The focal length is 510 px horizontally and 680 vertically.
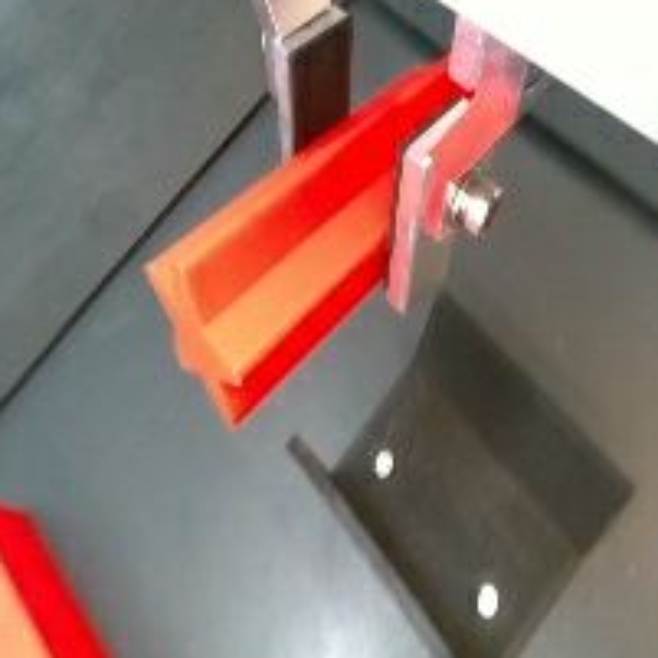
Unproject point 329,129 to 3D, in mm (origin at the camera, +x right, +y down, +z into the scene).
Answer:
(0, -42, 143)

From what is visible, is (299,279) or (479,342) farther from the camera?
(479,342)

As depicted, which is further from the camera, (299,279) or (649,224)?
(649,224)

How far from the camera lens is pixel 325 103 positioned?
0.456 ft

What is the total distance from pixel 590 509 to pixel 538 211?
146 millimetres

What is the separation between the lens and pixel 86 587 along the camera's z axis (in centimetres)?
32.7

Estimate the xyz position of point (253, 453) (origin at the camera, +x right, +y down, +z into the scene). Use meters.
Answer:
(-0.048, 0.059, 0.326)

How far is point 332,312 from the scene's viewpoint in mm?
124

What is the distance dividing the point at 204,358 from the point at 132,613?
0.834 ft

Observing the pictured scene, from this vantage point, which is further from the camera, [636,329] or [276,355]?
[636,329]

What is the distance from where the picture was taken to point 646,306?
29.4 centimetres

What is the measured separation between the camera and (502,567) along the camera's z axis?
26.5 cm

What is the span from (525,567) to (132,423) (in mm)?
258

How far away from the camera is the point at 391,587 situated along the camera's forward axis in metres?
0.230

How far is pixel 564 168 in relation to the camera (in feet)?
1.090

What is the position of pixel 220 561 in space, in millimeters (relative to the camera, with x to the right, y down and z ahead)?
(-66, 106, 310)

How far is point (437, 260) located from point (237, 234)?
0.051 meters

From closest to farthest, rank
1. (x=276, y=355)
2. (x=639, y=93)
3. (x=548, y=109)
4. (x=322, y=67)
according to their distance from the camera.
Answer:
(x=639, y=93), (x=276, y=355), (x=322, y=67), (x=548, y=109)

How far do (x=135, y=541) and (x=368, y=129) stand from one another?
0.906ft

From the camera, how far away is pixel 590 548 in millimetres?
254

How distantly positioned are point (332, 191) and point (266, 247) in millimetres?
22

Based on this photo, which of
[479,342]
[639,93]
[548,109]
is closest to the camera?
[639,93]

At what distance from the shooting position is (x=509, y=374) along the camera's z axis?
26.5 centimetres
